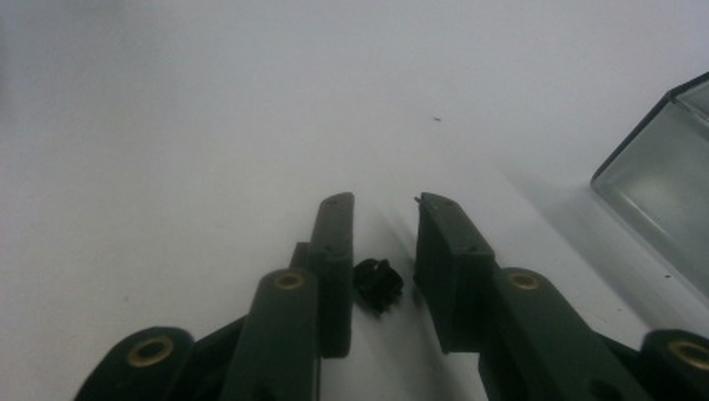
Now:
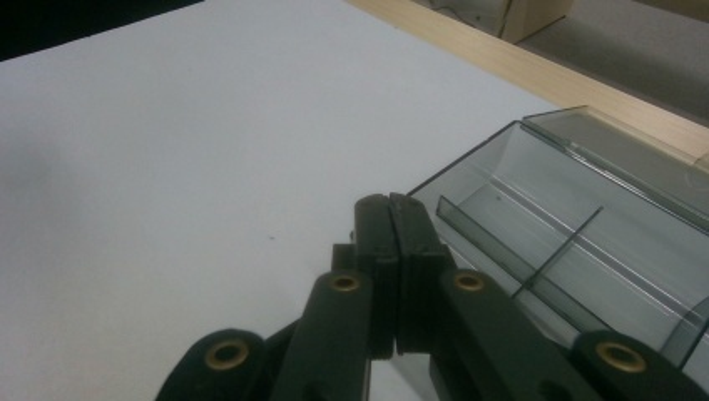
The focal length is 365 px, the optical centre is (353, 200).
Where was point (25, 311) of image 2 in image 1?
[92, 163]
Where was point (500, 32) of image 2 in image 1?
out of view
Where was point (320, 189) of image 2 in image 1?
[499, 68]
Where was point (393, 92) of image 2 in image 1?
out of view
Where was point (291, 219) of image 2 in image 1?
[461, 100]
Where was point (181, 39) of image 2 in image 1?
out of view
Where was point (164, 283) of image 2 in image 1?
[280, 156]
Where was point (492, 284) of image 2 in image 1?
on the gripper
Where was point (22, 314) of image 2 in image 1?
[88, 166]
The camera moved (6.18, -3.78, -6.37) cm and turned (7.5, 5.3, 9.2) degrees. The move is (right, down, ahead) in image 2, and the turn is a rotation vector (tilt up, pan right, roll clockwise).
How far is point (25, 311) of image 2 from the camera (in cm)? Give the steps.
Match in image 1: (92, 163)
Lens distortion: small
With the camera's turn undone = (92, 163) rotated by (-7.5, -5.3, -9.2) degrees = (38, 258)
Shift in y = 258 − 311 = -53 px
Pixels from centre = 258 − 200 = 58 px
Depth = (focal length × move down − pixels from centre × move ahead) / shift = (365 × (-3.78) − 58 × (-6.37)) / (-53) = (-1379.7 − (-369.46)) / (-53) = -1010.24 / (-53) = 19.1 cm
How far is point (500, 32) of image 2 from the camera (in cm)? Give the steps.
Match in image 1: out of view, so can't triangulate
Estimated depth ≈ 154.3 cm
